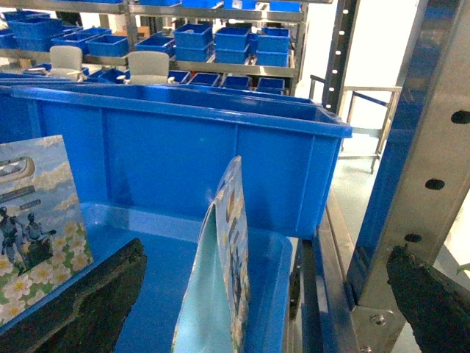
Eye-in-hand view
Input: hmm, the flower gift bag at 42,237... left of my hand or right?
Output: Left.
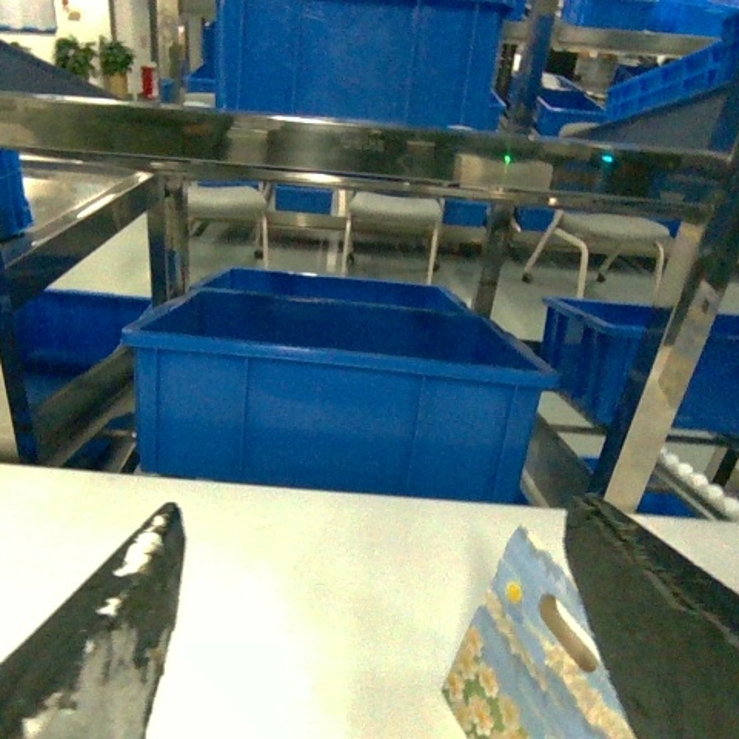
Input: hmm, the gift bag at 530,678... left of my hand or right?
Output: Right.
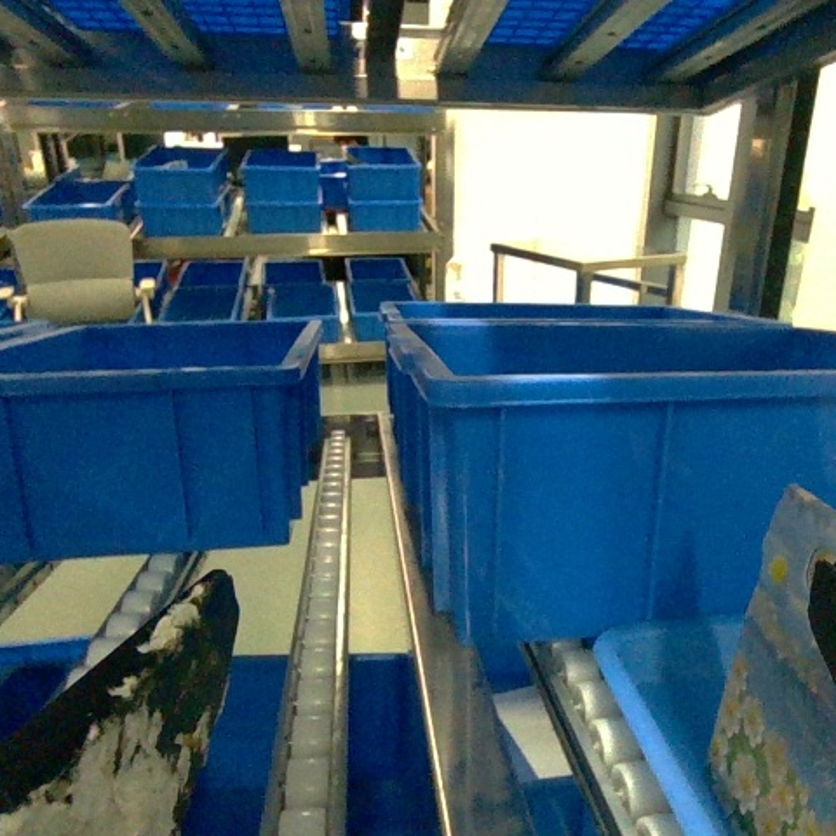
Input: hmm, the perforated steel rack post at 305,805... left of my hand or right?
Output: Left.
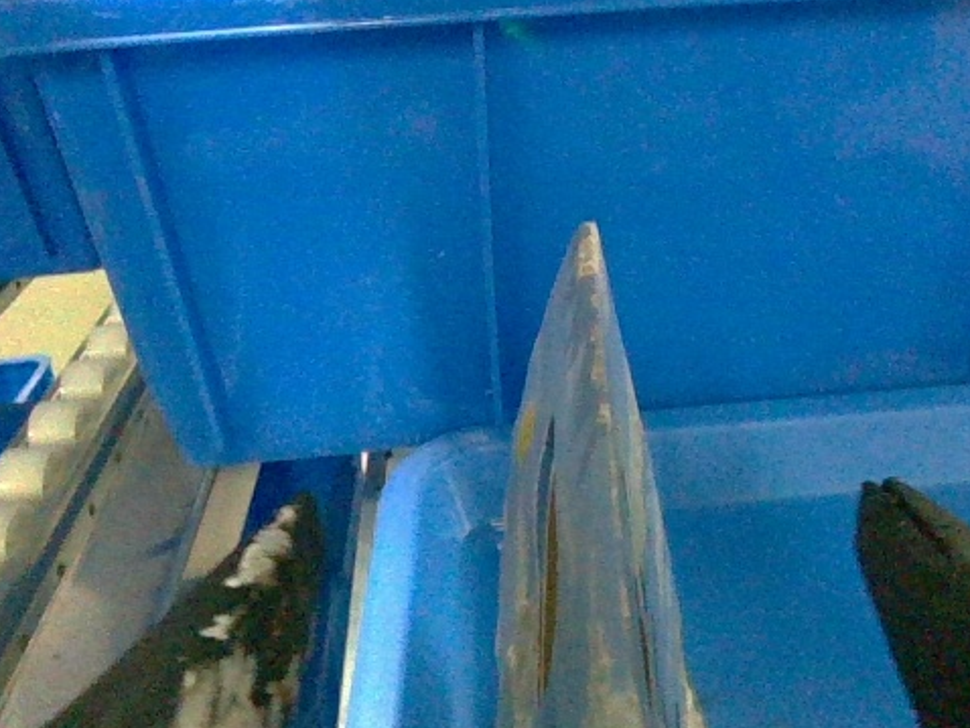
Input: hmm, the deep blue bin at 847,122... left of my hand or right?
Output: Right.
